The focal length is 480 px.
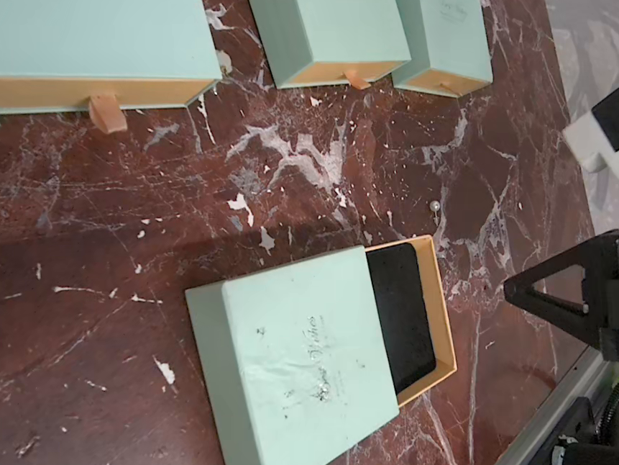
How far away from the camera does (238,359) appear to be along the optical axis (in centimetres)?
20.3

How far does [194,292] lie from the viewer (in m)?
0.221

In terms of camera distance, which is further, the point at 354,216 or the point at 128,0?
the point at 354,216

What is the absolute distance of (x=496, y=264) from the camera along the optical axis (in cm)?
43.2

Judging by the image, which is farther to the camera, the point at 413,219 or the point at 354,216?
the point at 413,219

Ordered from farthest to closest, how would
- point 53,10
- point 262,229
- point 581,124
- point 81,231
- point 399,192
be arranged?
point 399,192
point 581,124
point 262,229
point 81,231
point 53,10

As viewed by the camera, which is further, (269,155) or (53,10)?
(269,155)

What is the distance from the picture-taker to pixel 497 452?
0.383 m

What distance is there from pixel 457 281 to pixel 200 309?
23.9 cm

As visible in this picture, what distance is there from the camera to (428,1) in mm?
354

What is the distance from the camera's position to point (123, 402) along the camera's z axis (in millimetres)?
206

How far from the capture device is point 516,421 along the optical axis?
0.413 metres

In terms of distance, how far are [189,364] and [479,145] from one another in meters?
0.331

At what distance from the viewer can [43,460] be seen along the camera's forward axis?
0.186 m

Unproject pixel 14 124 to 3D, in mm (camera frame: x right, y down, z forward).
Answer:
(-112, -38, 203)

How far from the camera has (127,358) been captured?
210mm

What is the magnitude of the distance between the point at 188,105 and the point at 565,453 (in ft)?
1.394

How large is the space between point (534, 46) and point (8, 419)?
60.0 centimetres

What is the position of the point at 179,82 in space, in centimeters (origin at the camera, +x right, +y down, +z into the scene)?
(-5.3, -5.8, 21.5)

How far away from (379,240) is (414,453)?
140 mm

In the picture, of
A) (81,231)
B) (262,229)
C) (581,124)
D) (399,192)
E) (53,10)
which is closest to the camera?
(53,10)

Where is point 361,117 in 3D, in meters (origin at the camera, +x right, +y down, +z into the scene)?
(0.038, -0.073, 0.342)

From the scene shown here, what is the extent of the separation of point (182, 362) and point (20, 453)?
0.066 meters
